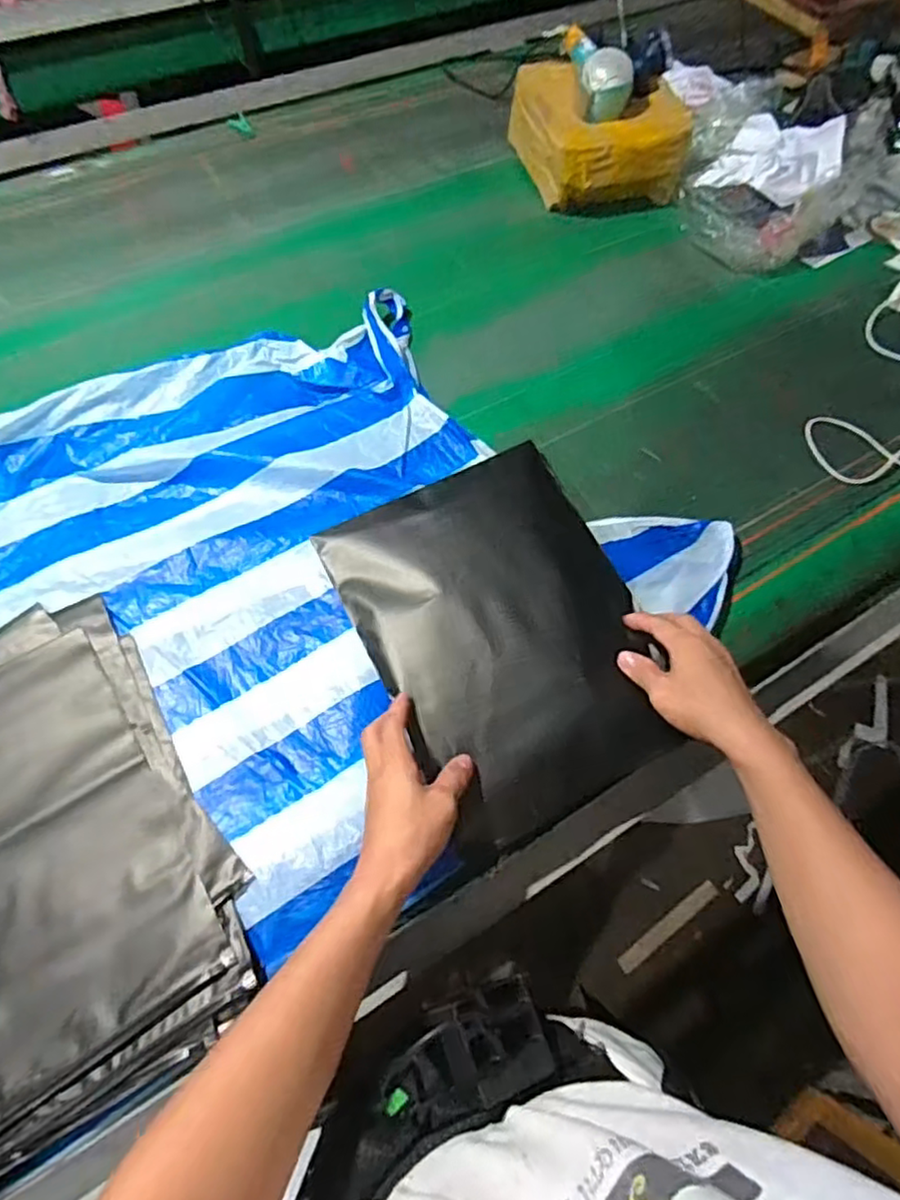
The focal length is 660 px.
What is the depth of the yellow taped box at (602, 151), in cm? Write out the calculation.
Edge pixels: (507, 134), (691, 134)
Real size ≈ 28.4 cm
Apparent size = 691 − 507 = 184 px
Distance = focal length × real size / apparent size = 660 × 28.4 / 184 = 101.9 cm
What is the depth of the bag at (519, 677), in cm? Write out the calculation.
Edge pixels: (430, 483), (584, 804)
Real size ≈ 33.1 cm
Apparent size = √((584 − 430)² + (804 − 483)²) = 356 px
Distance = focal length × real size / apparent size = 660 × 33.1 / 356 = 61.4 cm
